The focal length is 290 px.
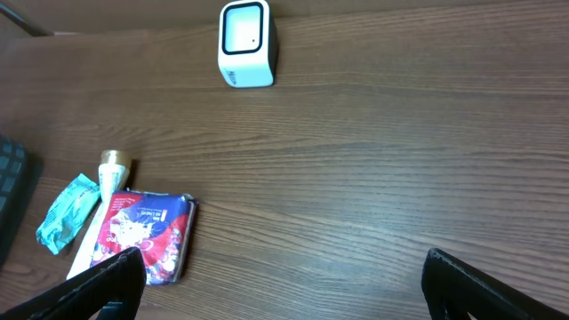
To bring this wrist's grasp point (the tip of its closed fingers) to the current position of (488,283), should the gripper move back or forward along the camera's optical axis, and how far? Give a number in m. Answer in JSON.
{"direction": "back", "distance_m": 0.027}

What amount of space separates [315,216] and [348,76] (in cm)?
23.4

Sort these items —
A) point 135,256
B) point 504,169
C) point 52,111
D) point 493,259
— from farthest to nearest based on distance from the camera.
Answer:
point 52,111 → point 504,169 → point 493,259 → point 135,256

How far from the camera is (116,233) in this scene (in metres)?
0.398

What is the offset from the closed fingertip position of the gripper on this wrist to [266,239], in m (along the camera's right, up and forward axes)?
(-0.022, -0.081, 0.317)

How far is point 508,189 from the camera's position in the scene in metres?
0.352

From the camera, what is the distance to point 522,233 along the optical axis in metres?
0.332

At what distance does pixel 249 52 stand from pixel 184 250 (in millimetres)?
319

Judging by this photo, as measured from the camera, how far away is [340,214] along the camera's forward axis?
15.59 inches

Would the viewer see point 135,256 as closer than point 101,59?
Yes

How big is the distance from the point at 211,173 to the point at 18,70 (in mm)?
689

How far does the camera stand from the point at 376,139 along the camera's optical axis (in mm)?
421

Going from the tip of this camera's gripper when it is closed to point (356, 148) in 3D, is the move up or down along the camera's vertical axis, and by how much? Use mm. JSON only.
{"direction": "up", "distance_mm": 50}

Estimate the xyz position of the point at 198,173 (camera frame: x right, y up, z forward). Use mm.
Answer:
(-139, -25, 483)

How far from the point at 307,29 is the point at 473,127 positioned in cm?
32.5

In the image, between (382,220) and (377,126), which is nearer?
(382,220)

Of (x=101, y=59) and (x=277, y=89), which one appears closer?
(x=277, y=89)

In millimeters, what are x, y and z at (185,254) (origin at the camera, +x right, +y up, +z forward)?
(-146, -146, 436)

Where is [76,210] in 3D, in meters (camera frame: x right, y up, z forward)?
(-0.359, -0.090, 0.498)

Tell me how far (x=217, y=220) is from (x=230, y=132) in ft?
0.497

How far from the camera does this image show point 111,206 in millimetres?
424

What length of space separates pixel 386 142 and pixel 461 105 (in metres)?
0.117

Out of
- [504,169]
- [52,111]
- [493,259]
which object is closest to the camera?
[493,259]

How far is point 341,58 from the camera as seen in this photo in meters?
0.490

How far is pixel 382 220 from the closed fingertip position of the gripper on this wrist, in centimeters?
31.7

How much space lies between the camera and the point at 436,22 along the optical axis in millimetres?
465

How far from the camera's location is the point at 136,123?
22.26 inches
